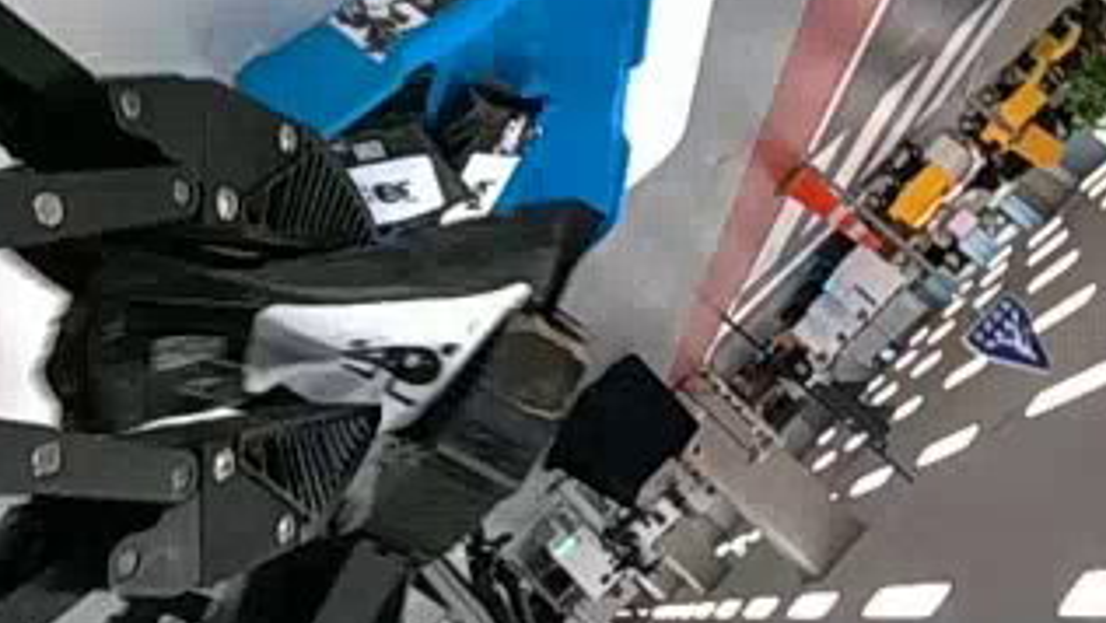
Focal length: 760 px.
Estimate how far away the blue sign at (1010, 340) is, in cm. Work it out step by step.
True size ≈ 43.7 cm
Endpoints: (982, 312), (1039, 369)
Apparent size = √((1039 - 982)² + (369 - 312)²) = 81 px
Distance = focal length × true size / apparent size = 760 × 43.7 / 81 = 410.0 cm
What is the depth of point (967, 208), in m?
9.567
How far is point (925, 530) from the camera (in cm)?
548.3
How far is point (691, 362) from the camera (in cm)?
688.6
